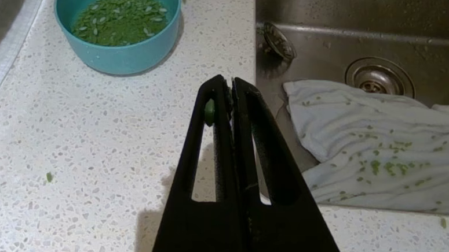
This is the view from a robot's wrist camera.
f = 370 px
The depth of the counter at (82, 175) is 10.9 inches.
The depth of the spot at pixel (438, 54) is 24.0 inches.
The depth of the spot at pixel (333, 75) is 22.6 inches.
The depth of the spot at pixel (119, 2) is 13.5 inches.
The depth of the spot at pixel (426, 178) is 19.7 inches.
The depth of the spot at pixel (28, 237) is 9.9 inches.
